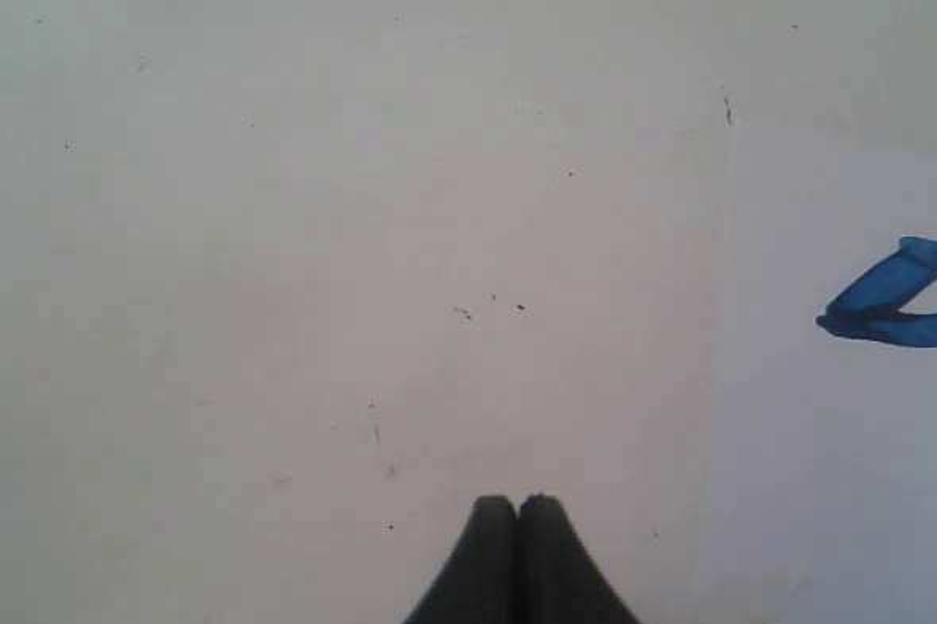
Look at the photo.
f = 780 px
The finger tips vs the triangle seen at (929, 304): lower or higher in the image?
Lower
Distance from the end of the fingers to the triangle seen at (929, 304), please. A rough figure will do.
Approx. 12in
